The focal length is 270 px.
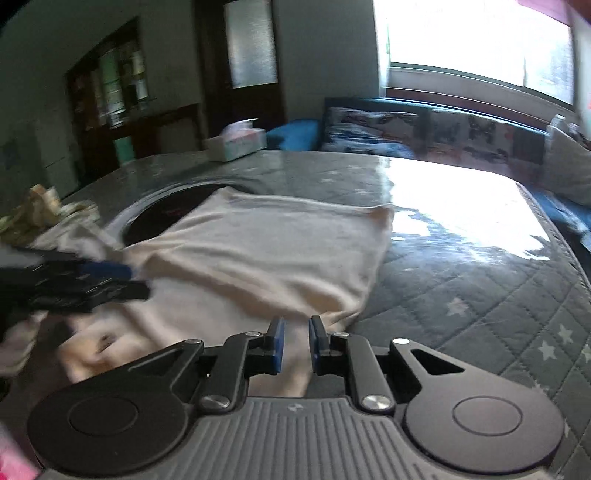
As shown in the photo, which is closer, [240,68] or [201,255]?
[201,255]

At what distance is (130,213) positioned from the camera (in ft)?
1.457

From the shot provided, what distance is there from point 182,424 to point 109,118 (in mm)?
5002

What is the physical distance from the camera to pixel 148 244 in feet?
1.018

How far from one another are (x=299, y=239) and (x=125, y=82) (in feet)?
12.781

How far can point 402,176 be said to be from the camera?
465 millimetres

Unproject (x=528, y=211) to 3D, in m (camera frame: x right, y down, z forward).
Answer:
(0.398, -0.076, 0.339)

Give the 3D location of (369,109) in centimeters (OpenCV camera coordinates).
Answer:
(50.7, -102.1, 167.7)

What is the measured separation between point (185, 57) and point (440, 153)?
2476 mm

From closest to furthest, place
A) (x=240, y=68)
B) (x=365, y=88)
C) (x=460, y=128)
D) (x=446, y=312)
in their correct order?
(x=446, y=312) < (x=460, y=128) < (x=365, y=88) < (x=240, y=68)

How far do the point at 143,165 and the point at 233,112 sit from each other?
2063 mm

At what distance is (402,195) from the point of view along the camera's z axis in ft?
1.307

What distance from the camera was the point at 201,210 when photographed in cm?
39.8

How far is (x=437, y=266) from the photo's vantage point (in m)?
0.256

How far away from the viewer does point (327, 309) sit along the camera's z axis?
0.213 metres

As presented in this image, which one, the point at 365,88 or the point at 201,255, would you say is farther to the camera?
the point at 365,88

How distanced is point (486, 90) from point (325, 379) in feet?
9.124

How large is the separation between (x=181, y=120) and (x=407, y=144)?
2.204 metres

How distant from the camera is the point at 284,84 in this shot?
1921mm

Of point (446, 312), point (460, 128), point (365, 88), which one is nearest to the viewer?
point (446, 312)

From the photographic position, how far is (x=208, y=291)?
246 millimetres

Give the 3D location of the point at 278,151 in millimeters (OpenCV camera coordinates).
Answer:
(-46, -260, 649)
